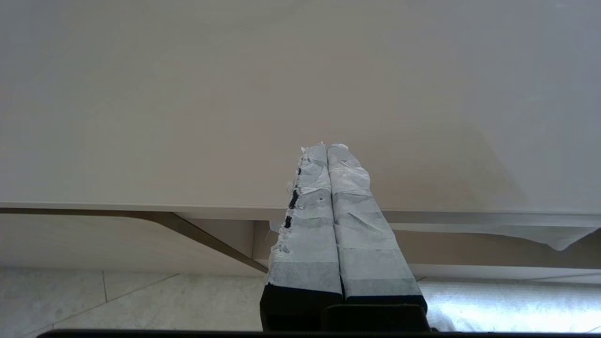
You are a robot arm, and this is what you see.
distance camera to the surface at x=11, y=135 (mm) = 253
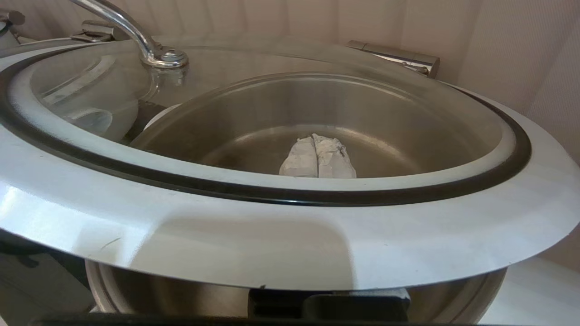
distance camera to the surface at x=360, y=35 (mm) = 363
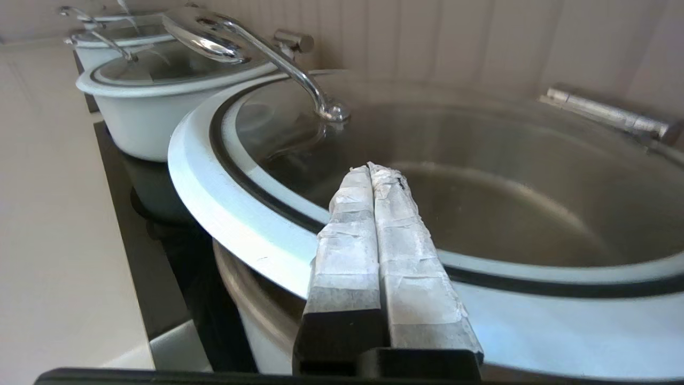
distance camera to the surface at x=173, y=228 (mm) = 404
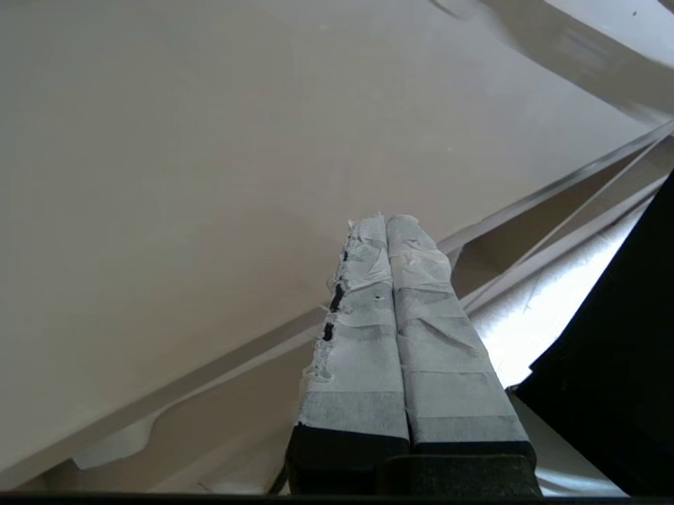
distance camera to the surface at x=287, y=327 (mm) = 239
